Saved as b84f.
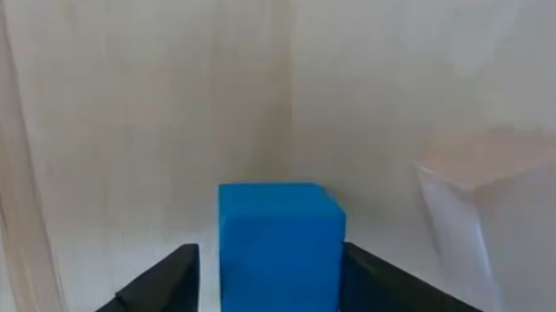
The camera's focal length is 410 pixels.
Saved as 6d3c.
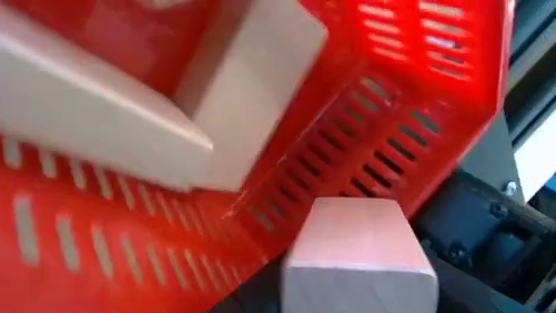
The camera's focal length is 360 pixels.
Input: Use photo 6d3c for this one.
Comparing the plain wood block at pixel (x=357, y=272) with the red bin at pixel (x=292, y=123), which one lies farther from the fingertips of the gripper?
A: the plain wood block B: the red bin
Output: B
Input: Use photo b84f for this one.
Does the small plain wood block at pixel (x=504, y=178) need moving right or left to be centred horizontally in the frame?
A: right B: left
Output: B
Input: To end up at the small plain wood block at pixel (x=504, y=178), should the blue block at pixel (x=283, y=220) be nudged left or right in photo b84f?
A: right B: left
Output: A
